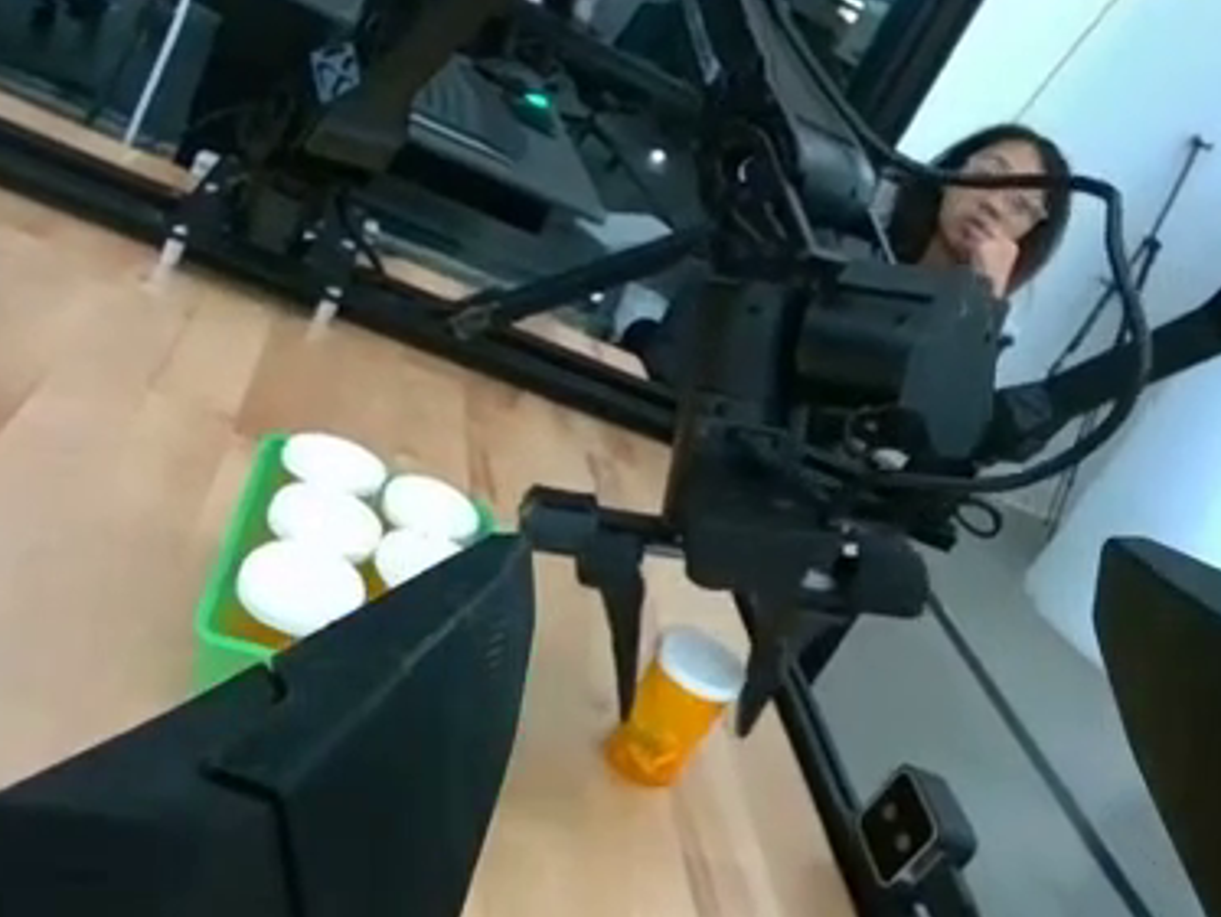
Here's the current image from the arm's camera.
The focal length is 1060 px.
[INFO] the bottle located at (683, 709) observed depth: 48.1 cm.
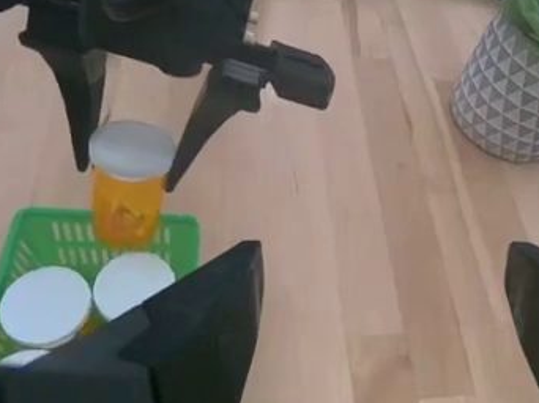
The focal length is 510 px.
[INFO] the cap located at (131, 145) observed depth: 27.9 cm.
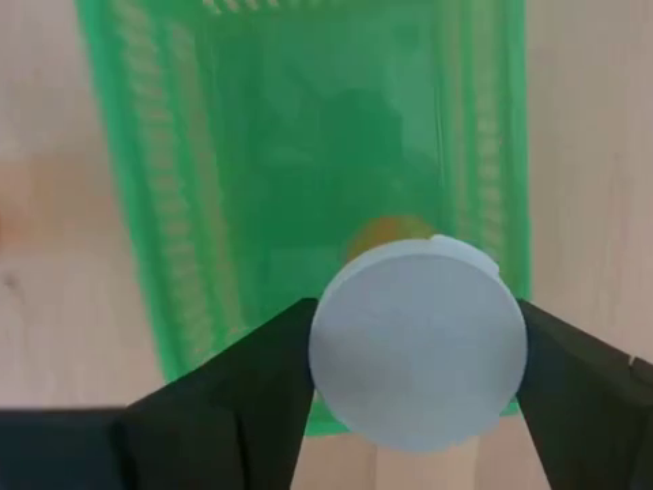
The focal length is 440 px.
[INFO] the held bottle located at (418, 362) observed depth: 8.9 cm.
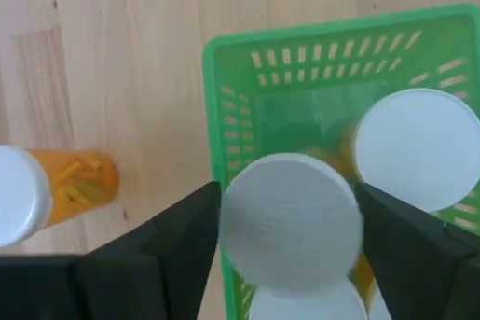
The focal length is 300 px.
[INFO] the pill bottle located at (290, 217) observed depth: 8.8 cm.
